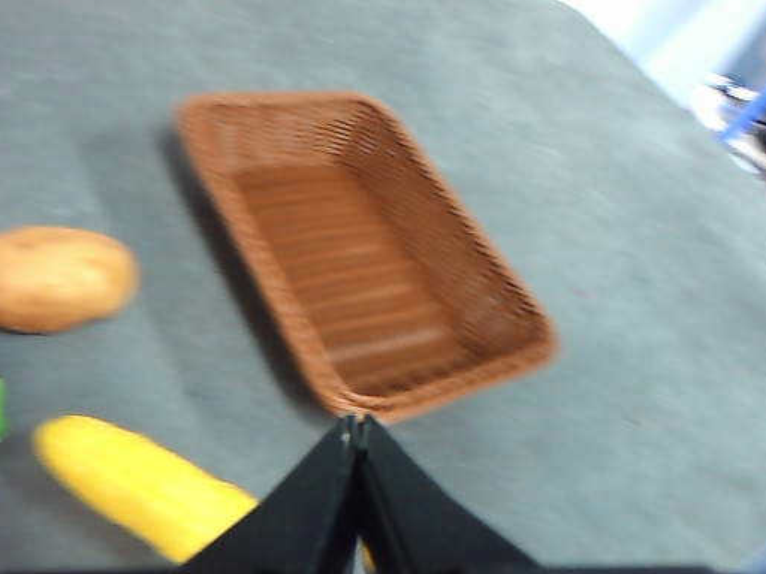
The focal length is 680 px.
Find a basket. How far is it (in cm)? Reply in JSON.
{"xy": [400, 313], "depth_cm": 52.4}
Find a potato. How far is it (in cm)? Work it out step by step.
Position in the image: (35, 280)
Endpoints: (48, 226), (48, 332)
Span in the image = 332 - 226 = 106 px
Physical span ≈ 6.2 cm
Distance from the camera = focal length * physical span / span in the image = 680 * 6.2 / 106 = 39.8 cm
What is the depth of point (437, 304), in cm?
54.3
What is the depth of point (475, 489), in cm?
45.2
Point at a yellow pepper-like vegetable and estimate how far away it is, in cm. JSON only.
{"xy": [147, 489], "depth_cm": 33.4}
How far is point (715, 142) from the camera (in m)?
0.965
